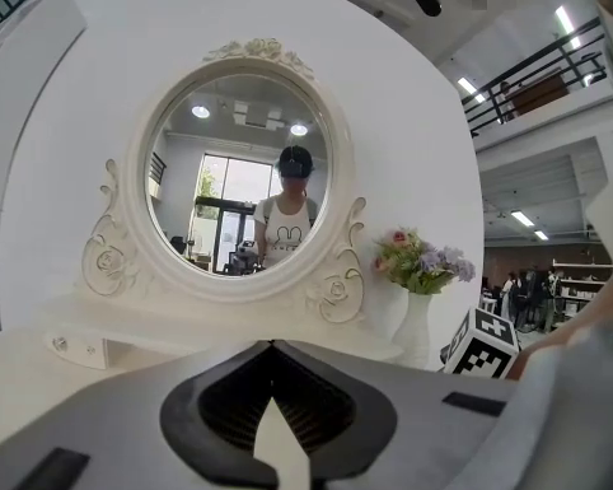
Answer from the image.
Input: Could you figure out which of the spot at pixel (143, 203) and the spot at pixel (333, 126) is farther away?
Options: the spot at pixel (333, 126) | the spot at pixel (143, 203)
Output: the spot at pixel (333, 126)
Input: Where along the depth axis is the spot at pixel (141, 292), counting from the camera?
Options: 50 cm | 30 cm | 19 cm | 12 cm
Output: 30 cm
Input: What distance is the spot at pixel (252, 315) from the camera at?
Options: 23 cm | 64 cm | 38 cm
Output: 38 cm
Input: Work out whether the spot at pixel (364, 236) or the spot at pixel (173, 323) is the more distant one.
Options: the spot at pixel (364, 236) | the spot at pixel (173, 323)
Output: the spot at pixel (364, 236)
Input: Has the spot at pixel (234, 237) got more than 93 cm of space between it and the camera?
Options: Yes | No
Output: No
